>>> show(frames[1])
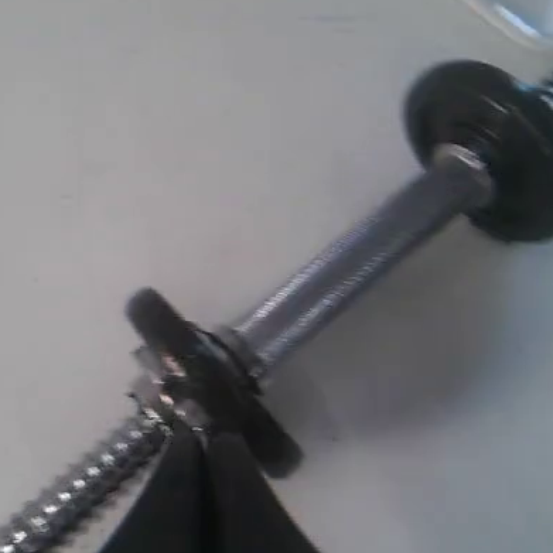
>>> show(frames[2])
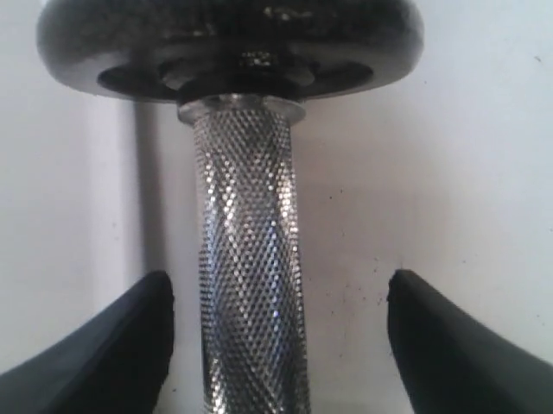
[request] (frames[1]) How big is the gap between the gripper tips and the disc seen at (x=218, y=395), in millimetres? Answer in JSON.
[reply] {"value_mm": 104}
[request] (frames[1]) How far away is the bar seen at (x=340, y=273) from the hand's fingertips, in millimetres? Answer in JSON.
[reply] {"value_mm": 162}
